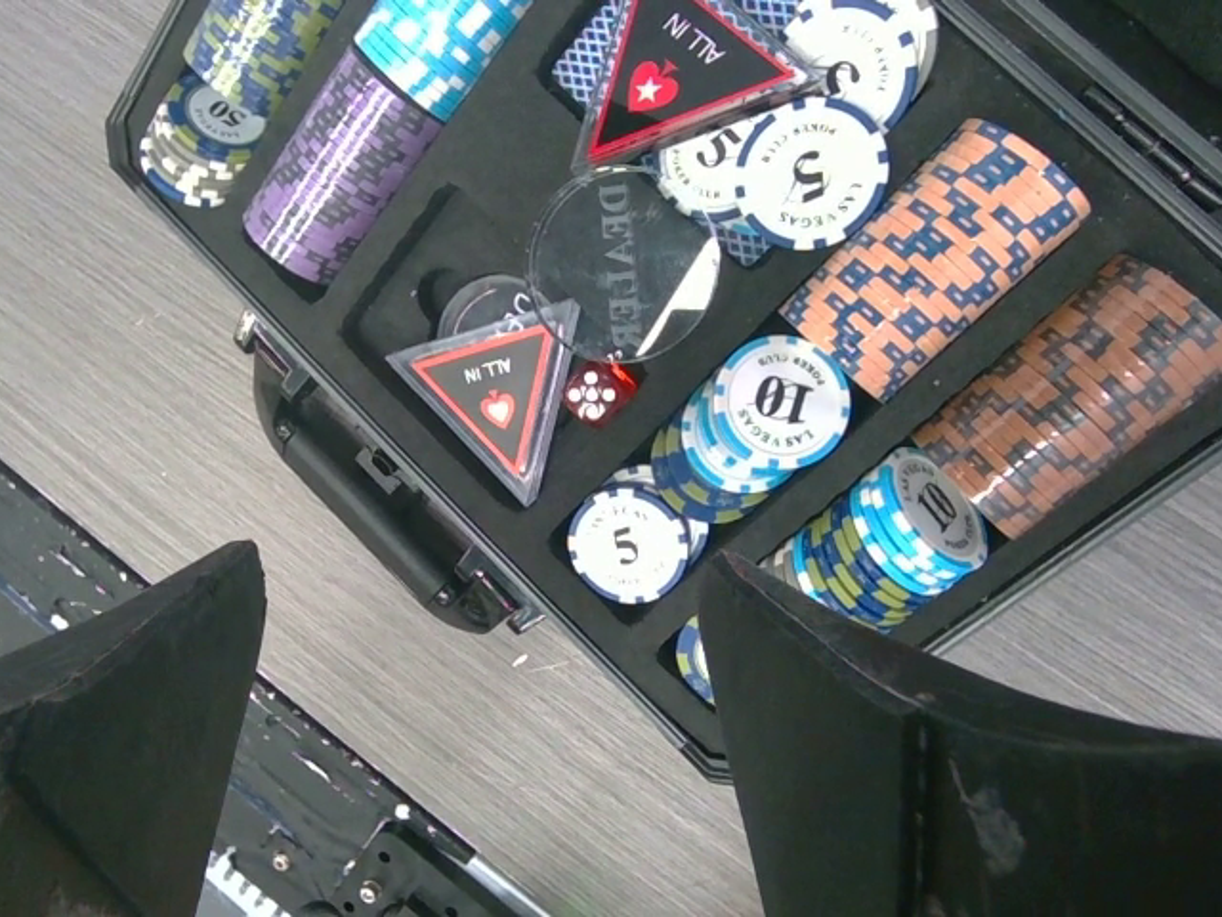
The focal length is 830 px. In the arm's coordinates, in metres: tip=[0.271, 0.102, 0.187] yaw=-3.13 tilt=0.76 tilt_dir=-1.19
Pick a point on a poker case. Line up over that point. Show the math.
Poker case: pixel (1148, 86)
Where the gripper would land: (612, 459)
Offset right in the picture ~ 0.132 m
Offset up in the picture ~ 0.100 m
Picture right, in the arm's axes = (cos(yaw), sin(yaw)) = (cos(-3.13), sin(-3.13)) = (-1.000, -0.012)
Picture up, in the arm's axes = (-sin(yaw), cos(yaw)) = (0.012, -1.000)
Move = offset right * picture right + offset up * picture up = 0.132 * (-1.000, -0.012) + 0.100 * (0.012, -1.000) = (-0.131, -0.102) m
Target = tip + move = (0.271, 0.102) + (-0.131, -0.102) = (0.140, 0.000) m
Length of the move = sqrt((-0.131)**2 + (-0.102)**2) = 0.166 m
Lined up already (within 0.02 m)? 0.166 >= 0.02, so no
